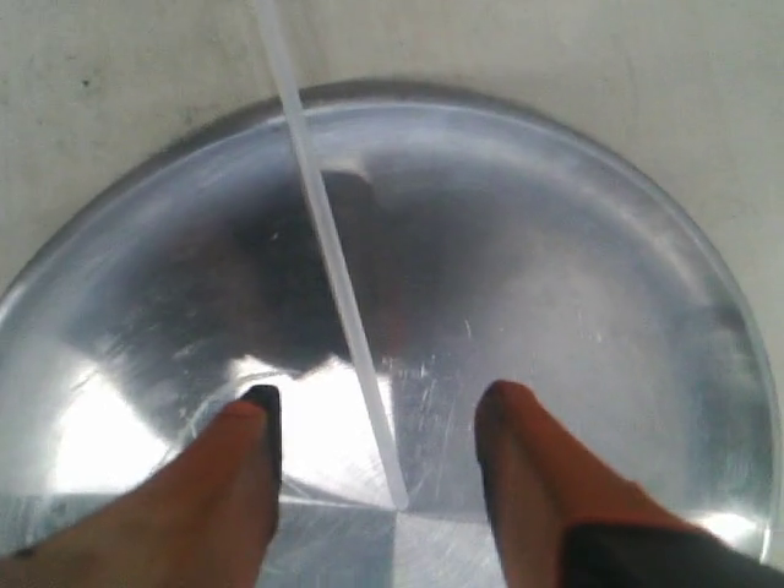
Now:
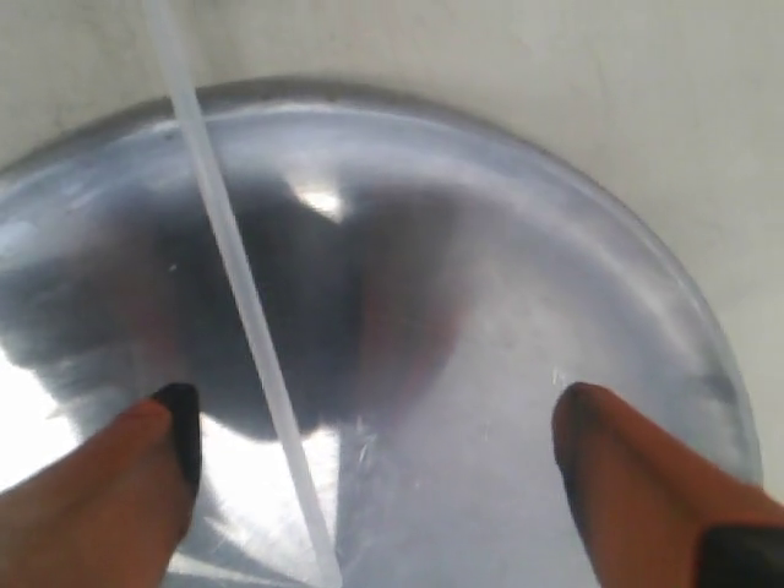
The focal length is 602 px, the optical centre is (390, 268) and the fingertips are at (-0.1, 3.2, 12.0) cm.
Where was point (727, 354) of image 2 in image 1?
[739, 297]
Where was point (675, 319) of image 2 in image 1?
[696, 277]
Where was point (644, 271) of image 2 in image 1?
[668, 237]
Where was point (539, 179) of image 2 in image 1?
[571, 158]
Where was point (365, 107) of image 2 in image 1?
[427, 101]
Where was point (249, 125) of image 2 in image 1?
[335, 120]
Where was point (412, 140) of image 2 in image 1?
[464, 127]
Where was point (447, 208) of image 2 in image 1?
[493, 187]
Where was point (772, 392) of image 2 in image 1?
out of view
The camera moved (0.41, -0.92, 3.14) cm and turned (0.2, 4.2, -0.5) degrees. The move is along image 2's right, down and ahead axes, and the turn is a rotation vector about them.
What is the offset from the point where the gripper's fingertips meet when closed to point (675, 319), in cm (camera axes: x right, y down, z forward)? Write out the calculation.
In image 1: (696, 277)
Lens distortion: small
Without the rotation = (696, 277) rotated by (-0.2, -4.2, 0.5) degrees = (642, 281)
Shift in y = 281 − 319 = -38 px
Pixels from centre = 281 − 268 = 13 px
Depth = (focal length × move down − pixels from centre × move ahead) / shift = (602 × (-0.92) − 13 × 3.14) / (-38) = (-553.84 − 40.82) / (-38) = -594.66 / (-38) = 15.6 cm
Right of the camera = (x − centre x) × depth / focal length = (675 − 390) × 15.6 / 602 = 7.4 cm
Down from the camera = (y − centre y) × depth / focal length = (319 − 268) × 15.6 / 602 = 1.3 cm
Offset = (right, down, depth) − fingertips = (7.4, 1.3, 15.6) − (-0.1, 3.2, 12.0) = (7.5, -1.9, 3.6) cm
Would the fingertips close on that exact spot? no
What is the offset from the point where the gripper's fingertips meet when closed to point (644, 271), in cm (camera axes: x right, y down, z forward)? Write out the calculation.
In image 1: (668, 237)
Lens distortion: small
Without the rotation = (668, 237) rotated by (-0.2, -4.2, 0.5) degrees = (616, 242)
Shift in y = 242 − 271 = -29 px
Pixels from centre = 242 − 268 = -26 px
Depth = (focal length × move down − pixels from centre × move ahead) / shift = (602 × (-0.92) − (-26) × 3.14) / (-29) = (-553.84 − (-81.64)) / (-29) = -472.2 / (-29) = 16.3 cm
Right of the camera = (x − centre x) × depth / focal length = (644 − 390) × 16.3 / 602 = 6.9 cm
Down from the camera = (y − centre y) × depth / focal length = (271 − 268) × 16.3 / 602 = 0.1 cm
Offset = (right, down, depth) − fingertips = (6.9, 0.1, 16.3) − (-0.1, 3.2, 12.0) = (7.0, -3.1, 4.3) cm
Would the fingertips close on that exact spot? no
